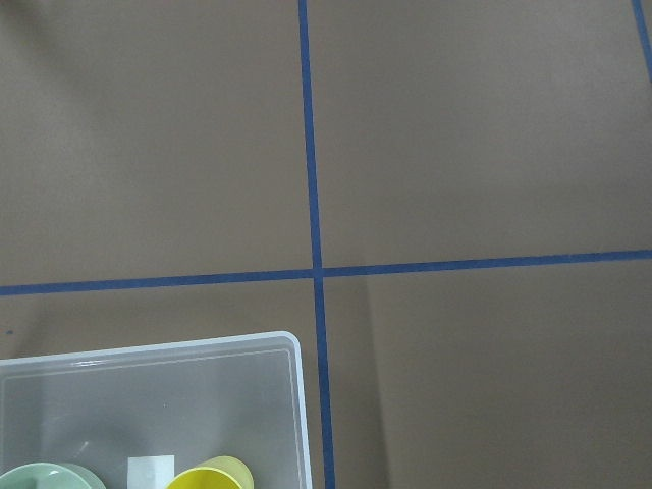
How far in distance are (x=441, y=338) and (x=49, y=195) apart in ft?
1.459

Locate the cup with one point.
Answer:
(208, 477)

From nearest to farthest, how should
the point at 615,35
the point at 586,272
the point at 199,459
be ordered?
the point at 199,459, the point at 586,272, the point at 615,35

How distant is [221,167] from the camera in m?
0.519

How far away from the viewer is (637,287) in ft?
1.623

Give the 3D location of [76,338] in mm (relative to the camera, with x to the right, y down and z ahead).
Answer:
(-255, 94, 484)

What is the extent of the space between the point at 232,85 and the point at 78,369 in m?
0.344

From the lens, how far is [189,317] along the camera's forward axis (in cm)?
48.9

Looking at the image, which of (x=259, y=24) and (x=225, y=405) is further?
(x=259, y=24)

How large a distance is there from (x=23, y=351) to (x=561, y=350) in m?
0.548

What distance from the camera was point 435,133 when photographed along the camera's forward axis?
526mm

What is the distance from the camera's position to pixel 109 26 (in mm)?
551

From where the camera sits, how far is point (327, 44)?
547mm

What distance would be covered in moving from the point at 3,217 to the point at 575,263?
0.611 m

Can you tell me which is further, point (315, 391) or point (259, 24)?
point (259, 24)

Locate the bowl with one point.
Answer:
[47,477]

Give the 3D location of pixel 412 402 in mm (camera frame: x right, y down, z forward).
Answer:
(85, 155, 473)

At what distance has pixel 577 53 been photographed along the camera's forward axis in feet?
1.788

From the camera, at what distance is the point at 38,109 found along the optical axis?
532 mm
